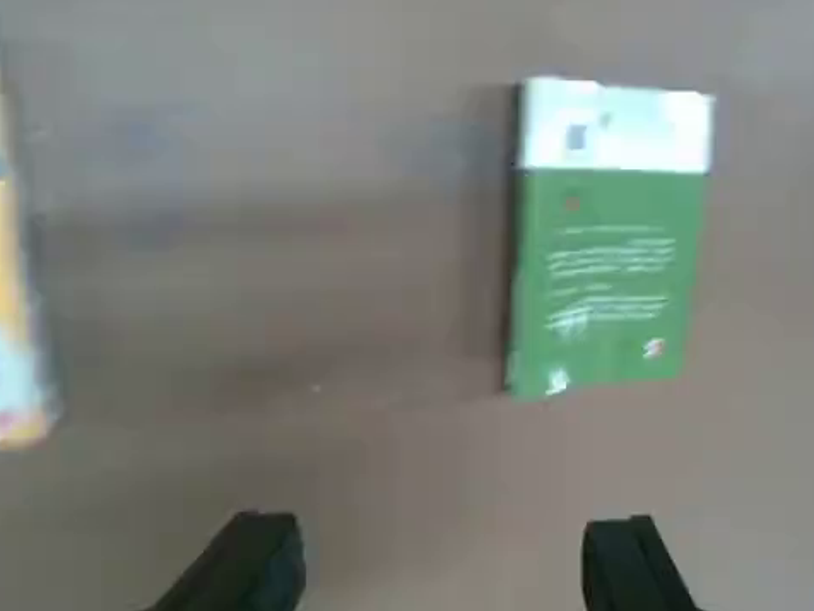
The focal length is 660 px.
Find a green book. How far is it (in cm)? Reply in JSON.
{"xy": [613, 238], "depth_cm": 53.1}
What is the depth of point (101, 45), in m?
0.386
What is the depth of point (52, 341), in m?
0.414
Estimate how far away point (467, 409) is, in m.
0.542
